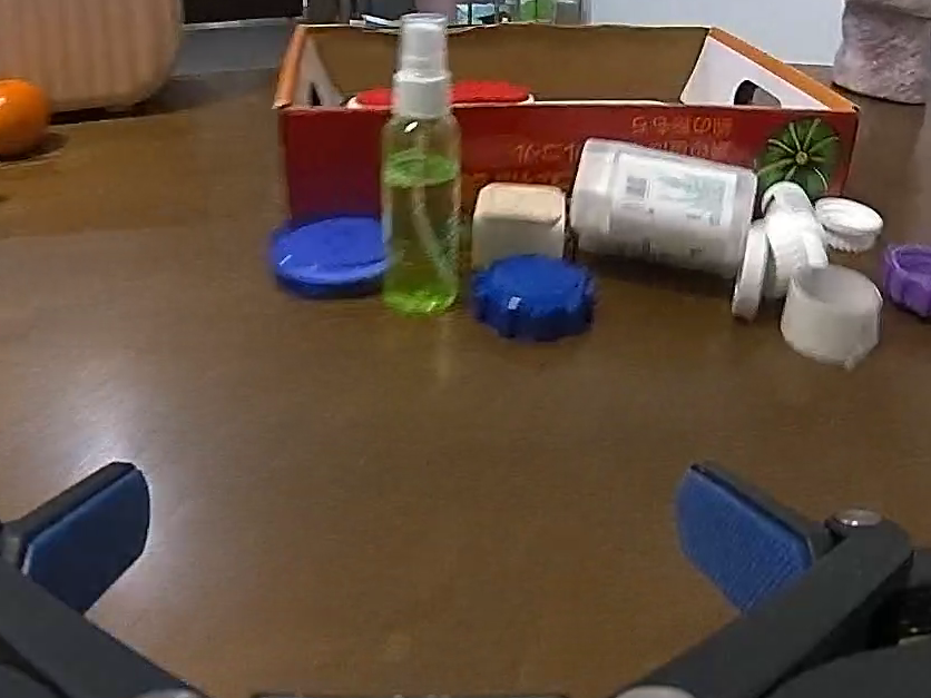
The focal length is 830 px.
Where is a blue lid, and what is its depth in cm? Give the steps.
Position in the image: (535, 298)
Opposite edges: (470, 298), (595, 298)
Span in the image = 595 - 470 = 125 px
Real span: about 5.4 cm
Depth = focal length * real span / span in the image = 830 * 5.4 / 125 = 35.9 cm
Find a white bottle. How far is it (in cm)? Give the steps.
Position in the image: (663, 207)
Opposite edges: (571, 192), (751, 224)
Span in the image = sqrt((751 - 571)^2 + (224 - 192)^2) = 183 px
Real span: about 8.3 cm
Depth = focal length * real span / span in the image = 830 * 8.3 / 183 = 37.6 cm
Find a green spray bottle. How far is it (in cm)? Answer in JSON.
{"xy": [421, 190], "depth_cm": 34.3}
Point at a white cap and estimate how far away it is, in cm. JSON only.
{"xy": [830, 313], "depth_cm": 32.2}
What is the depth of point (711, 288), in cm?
38.5
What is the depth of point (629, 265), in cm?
40.6
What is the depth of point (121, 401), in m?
0.306
